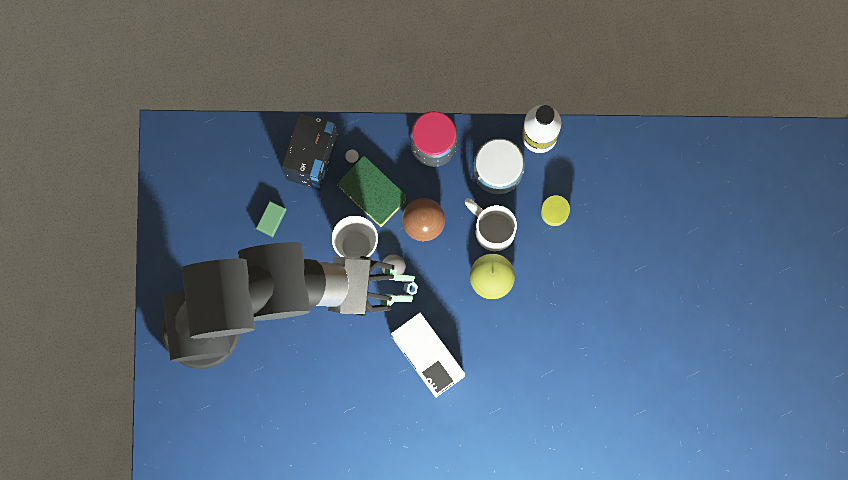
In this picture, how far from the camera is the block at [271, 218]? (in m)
The block at [271, 218] sits about 5.00 m away.
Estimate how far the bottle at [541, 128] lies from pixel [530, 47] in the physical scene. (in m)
roughly 1.02 m
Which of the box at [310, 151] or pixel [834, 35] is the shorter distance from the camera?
The box at [310, 151] is the nearer one.
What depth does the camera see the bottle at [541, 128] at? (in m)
It's 4.86 m away.
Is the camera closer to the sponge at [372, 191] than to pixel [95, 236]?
Yes.
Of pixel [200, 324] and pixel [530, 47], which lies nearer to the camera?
Pixel [200, 324], by the look of it.
